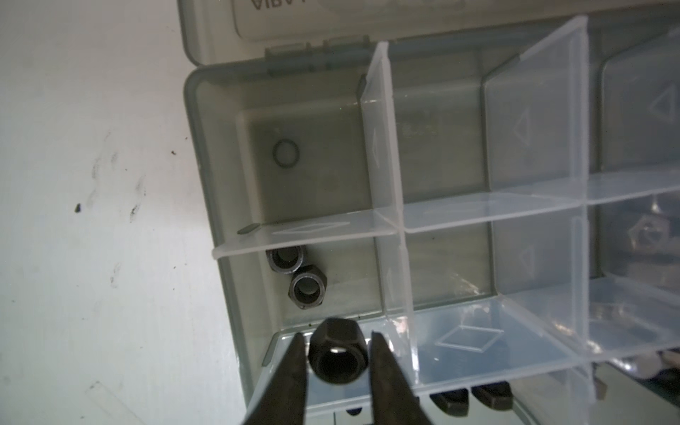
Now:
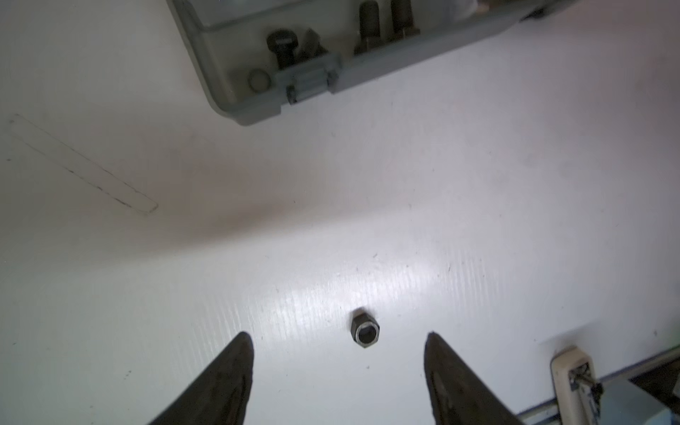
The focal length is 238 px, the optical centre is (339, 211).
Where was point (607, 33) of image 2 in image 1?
out of view
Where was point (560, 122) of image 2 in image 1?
out of view
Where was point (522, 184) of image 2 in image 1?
out of view
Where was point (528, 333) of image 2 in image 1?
out of view
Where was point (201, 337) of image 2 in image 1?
out of view
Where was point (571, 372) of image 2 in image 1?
out of view
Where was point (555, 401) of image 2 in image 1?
out of view
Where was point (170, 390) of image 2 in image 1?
out of view
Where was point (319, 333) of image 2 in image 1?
out of view
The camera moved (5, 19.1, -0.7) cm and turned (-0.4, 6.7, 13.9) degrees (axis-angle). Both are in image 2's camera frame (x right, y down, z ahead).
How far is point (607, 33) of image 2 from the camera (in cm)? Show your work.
Match in image 1: out of view, so can't triangulate
Depth ≈ 21.9 cm
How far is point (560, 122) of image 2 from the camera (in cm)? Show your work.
Match in image 1: out of view, so can't triangulate
Depth ≈ 21.8 cm
